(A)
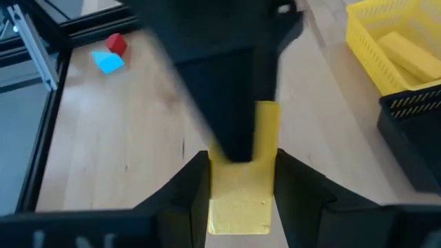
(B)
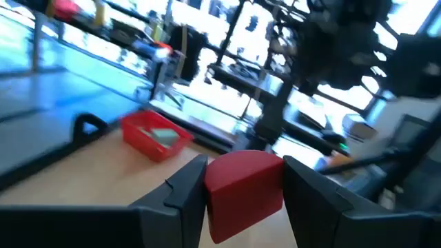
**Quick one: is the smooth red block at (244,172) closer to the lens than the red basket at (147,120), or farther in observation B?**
closer

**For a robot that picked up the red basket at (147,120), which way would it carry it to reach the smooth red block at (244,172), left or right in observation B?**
right

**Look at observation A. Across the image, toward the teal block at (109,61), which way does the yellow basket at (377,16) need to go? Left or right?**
left

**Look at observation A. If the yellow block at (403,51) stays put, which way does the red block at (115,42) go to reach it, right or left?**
right

